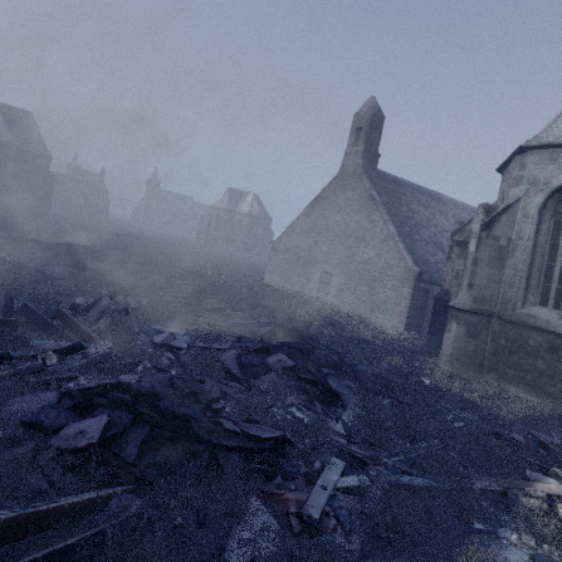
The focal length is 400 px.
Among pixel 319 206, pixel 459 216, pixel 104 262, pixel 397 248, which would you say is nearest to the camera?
pixel 397 248

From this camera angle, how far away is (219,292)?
69.2 feet

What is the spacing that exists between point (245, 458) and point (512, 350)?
9601 millimetres

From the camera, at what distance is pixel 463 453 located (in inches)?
274

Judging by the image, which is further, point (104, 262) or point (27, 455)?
point (104, 262)

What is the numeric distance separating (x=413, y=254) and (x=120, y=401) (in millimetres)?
17824

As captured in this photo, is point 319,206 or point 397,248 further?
point 319,206

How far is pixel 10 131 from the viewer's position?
4338 cm

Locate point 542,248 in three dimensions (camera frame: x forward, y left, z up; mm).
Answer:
(11787, -7687, 1004)

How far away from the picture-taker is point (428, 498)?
5.44 meters

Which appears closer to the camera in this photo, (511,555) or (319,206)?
(511,555)

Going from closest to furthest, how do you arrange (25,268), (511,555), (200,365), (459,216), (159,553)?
(159,553), (511,555), (200,365), (25,268), (459,216)

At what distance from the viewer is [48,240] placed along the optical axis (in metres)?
27.9

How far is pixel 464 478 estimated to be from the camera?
593 centimetres

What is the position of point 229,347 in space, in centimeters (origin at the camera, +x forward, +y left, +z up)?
(982, 123, -155)

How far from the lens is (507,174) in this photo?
13.5 metres

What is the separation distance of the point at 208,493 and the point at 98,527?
1.33 m

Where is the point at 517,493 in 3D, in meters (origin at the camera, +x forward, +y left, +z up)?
(5.73, -3.20, -2.84)

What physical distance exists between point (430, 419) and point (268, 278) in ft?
71.1

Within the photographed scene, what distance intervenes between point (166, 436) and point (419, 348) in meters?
14.4

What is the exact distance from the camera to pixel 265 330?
12032mm

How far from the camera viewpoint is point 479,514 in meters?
5.31

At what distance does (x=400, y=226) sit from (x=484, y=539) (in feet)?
59.4
